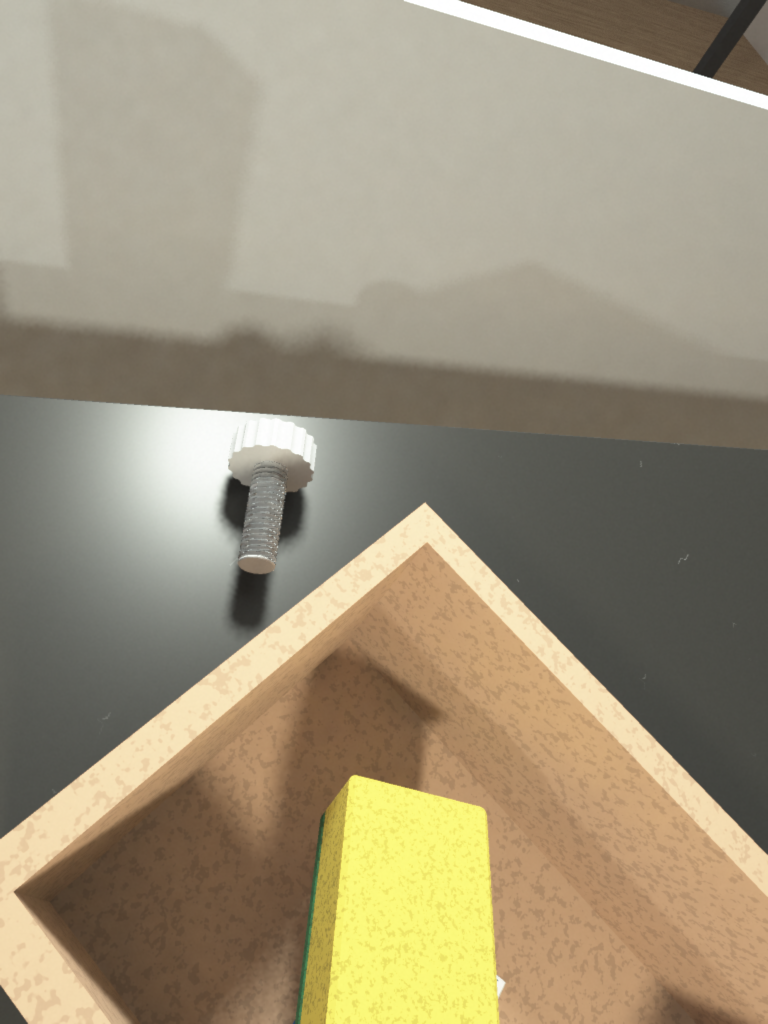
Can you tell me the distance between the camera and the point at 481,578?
0.913ft

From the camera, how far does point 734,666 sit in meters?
0.454

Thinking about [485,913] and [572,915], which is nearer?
[485,913]

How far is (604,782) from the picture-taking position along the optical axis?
282 millimetres

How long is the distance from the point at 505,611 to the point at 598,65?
1.308 feet

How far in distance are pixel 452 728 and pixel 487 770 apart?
27mm

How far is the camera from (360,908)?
23.4 centimetres

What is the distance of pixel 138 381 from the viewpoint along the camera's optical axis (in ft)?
2.191

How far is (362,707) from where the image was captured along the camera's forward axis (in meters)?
0.358

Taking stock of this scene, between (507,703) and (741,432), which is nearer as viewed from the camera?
(507,703)

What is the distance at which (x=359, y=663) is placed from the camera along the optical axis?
1.212ft

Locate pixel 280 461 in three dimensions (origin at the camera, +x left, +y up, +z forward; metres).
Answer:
(0.057, 0.028, 0.378)

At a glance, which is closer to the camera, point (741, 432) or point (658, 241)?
point (658, 241)

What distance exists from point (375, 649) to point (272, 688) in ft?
0.304

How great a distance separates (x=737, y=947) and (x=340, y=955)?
0.557 feet

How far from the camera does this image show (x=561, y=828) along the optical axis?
12.78 inches

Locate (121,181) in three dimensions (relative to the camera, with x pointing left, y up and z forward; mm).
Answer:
(184, 231, 485)
